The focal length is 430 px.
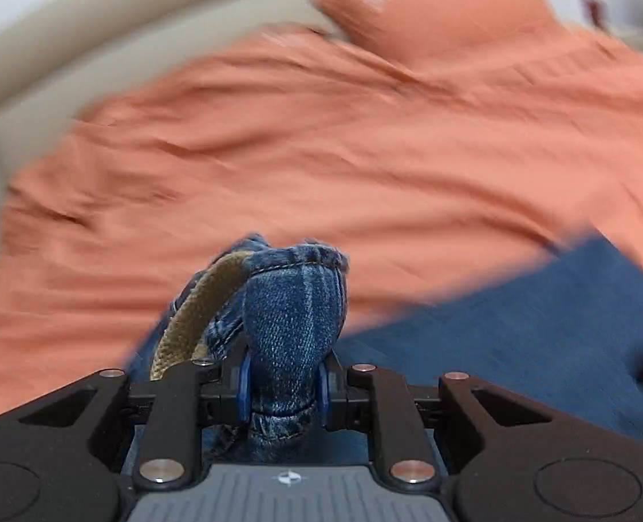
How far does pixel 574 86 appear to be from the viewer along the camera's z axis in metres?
0.60

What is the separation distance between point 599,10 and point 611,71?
0.85 m

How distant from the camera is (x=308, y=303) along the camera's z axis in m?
0.12

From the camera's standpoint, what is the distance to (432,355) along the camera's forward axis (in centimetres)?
29.7

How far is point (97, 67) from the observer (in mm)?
968

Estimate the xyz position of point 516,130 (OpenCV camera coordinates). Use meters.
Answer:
(0.284, -0.184, 0.544)

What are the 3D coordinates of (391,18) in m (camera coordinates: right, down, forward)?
(0.183, -0.591, 0.906)

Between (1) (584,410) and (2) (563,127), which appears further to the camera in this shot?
(2) (563,127)

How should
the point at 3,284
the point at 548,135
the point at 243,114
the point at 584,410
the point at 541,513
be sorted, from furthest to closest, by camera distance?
the point at 243,114, the point at 3,284, the point at 548,135, the point at 584,410, the point at 541,513

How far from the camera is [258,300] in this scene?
119mm

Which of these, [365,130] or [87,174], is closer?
[365,130]

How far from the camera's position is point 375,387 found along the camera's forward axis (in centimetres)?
9.6

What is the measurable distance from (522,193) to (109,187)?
0.72 meters

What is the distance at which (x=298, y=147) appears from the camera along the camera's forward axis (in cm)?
69.3

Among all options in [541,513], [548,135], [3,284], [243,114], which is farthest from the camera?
[243,114]

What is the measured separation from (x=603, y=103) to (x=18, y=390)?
0.88 meters

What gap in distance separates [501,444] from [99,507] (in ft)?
0.22

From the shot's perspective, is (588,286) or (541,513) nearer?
(541,513)

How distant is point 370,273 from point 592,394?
0.739 ft

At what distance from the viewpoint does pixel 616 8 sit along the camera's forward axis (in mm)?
1273

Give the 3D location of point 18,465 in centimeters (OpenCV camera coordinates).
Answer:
(-4.9, 3.5, 5.0)

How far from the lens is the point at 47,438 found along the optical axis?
0.06 meters

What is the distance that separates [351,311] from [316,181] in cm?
27.1
